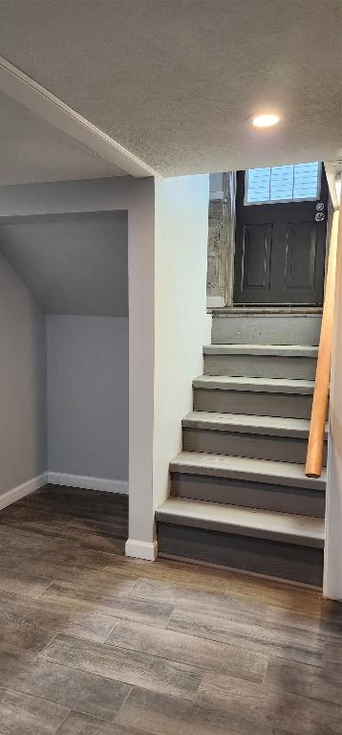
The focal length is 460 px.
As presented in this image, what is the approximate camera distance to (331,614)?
2.14m

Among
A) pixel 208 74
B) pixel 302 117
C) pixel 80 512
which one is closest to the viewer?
pixel 208 74

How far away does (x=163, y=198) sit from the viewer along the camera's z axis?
8.23 ft

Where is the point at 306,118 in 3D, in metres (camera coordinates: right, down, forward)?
(0.49, -0.90, 1.68)

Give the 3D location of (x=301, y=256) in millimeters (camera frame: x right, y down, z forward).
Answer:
(1238, -1047, 4406)

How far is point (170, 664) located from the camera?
181 centimetres

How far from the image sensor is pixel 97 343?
3.53 metres

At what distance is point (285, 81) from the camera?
4.67 feet

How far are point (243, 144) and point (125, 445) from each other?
2270 mm

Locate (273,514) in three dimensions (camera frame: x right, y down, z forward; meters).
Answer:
(0.57, 0.81, 2.56)

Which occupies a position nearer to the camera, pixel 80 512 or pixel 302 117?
pixel 302 117

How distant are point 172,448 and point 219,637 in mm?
1100

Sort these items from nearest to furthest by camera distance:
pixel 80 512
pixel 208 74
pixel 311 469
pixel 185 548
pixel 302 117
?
pixel 208 74 → pixel 302 117 → pixel 311 469 → pixel 185 548 → pixel 80 512

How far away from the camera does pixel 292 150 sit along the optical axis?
79.5 inches

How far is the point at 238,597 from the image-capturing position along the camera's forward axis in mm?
2254

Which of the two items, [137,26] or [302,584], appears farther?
[302,584]

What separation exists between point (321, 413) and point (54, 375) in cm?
219

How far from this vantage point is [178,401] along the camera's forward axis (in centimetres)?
292

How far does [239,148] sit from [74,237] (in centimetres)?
124

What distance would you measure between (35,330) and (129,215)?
4.85ft

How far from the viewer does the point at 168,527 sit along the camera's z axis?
8.49 feet

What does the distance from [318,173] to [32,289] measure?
2872 mm

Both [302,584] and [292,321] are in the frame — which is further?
[292,321]
